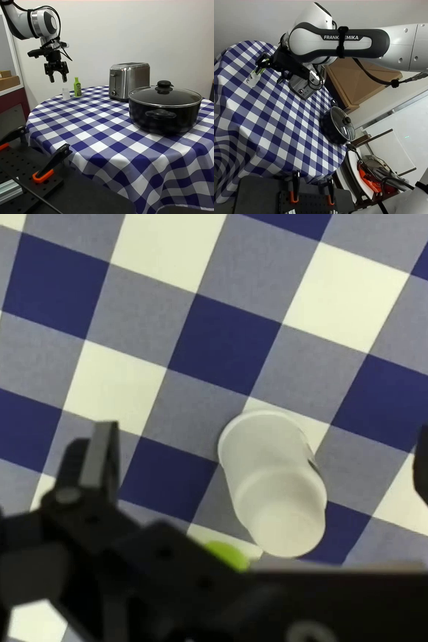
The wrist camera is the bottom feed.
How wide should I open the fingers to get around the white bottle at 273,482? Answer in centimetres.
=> 3.9 centimetres wide.
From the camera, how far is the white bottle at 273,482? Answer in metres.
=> It's roughly 0.225 metres from the lens.
